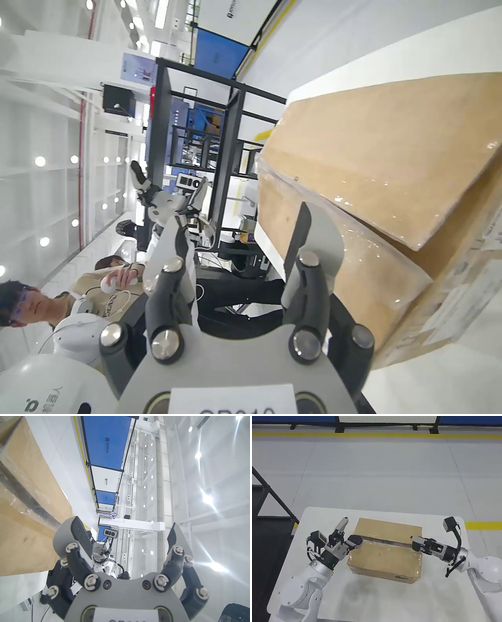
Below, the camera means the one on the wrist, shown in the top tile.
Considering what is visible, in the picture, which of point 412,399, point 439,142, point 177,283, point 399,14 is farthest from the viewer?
point 399,14

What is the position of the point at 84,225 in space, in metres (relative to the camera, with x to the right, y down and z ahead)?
(-4.142, 0.422, 4.718)

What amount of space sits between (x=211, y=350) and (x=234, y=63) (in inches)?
160.73

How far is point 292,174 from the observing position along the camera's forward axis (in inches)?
10.19

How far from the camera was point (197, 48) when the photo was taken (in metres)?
2.96

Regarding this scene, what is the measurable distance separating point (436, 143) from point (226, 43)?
371.5 centimetres

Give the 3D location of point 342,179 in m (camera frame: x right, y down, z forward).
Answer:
(0.091, -0.027, 0.180)

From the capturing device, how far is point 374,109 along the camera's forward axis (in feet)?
0.57

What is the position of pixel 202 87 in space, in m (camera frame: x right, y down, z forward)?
(-0.856, -2.285, 3.494)

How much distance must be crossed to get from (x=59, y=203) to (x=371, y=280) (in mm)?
5808

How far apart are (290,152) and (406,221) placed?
0.19 m

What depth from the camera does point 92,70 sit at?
2.95 m

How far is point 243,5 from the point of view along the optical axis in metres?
2.17

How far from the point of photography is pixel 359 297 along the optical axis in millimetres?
165

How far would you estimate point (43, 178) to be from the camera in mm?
3503

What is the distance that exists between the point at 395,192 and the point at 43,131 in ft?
17.44

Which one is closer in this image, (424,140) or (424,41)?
(424,140)

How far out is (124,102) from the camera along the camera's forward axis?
3131mm

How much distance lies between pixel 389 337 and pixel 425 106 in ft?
0.57

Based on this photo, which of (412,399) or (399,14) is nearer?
(412,399)

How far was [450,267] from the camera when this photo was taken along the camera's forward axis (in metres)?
0.12

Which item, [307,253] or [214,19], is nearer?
[307,253]

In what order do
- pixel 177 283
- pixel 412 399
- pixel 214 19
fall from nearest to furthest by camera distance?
pixel 177 283
pixel 412 399
pixel 214 19
